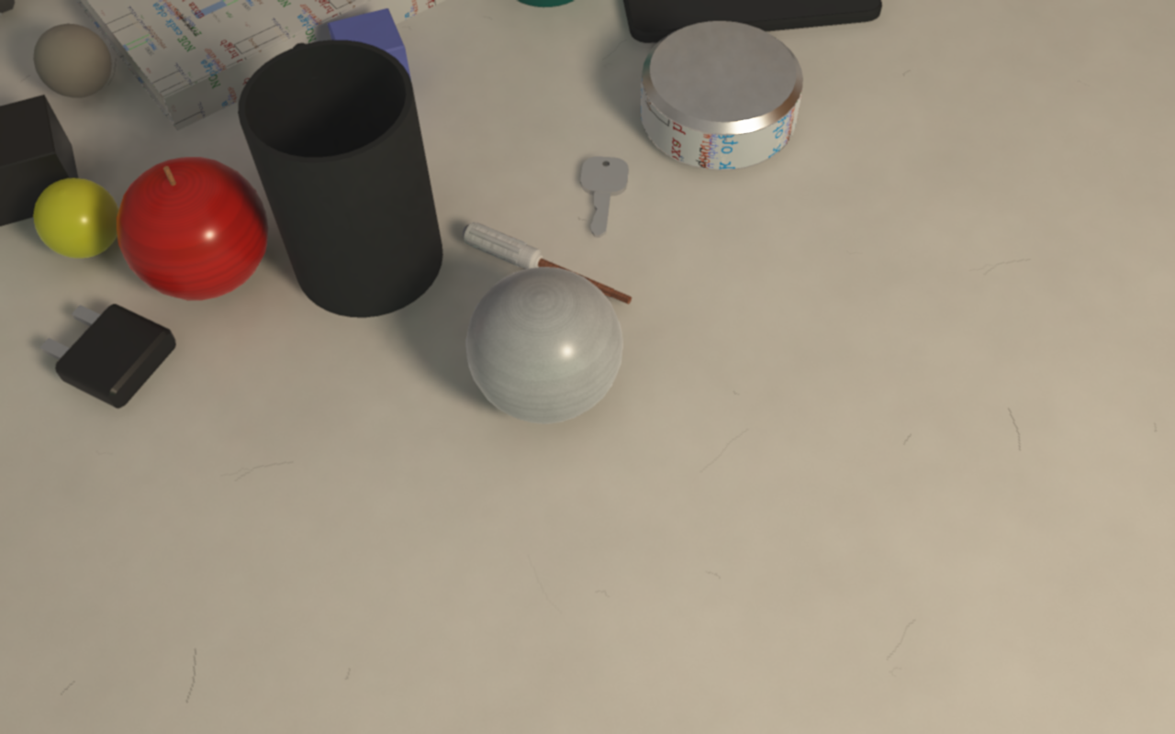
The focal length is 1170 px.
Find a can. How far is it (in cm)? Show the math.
Location: (721, 95)
Edge pixels: (641, 95), (800, 95)
Span in the image = 800 - 641 = 159 px
Real span ≈ 8.3 cm
Depth = focal length × real span / span in the image = 1170 × 8.3 / 159 = 61.1 cm
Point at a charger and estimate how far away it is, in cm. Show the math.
Location: (112, 353)
Edge pixels: (73, 386), (136, 314)
Span in the image = √((136 - 73)² + (386 - 314)²) = 96 px
Real span ≈ 4.4 cm
Depth = focal length × real span / span in the image = 1170 × 4.4 / 96 = 53.6 cm
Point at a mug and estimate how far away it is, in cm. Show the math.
Location: (353, 199)
Edge pixels: (313, 42), (368, 316)
Span in the image = √((368 - 313)² + (316 - 42)²) = 279 px
Real span ≈ 13.0 cm
Depth = focal length × real span / span in the image = 1170 × 13.0 / 279 = 54.5 cm
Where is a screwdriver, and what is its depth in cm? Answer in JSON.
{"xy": [520, 253], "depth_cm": 57.7}
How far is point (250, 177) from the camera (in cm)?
62.3
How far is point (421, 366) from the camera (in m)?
0.55
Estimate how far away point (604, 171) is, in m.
0.62
